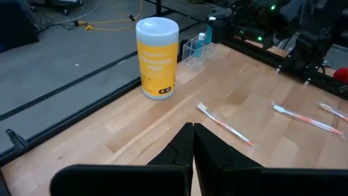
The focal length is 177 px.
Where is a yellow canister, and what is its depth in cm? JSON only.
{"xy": [156, 56], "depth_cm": 44.0}
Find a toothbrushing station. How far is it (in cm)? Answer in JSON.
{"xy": [195, 50], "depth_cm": 68.8}
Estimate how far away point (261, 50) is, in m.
0.773
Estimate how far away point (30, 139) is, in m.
0.416
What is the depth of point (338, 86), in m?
0.615
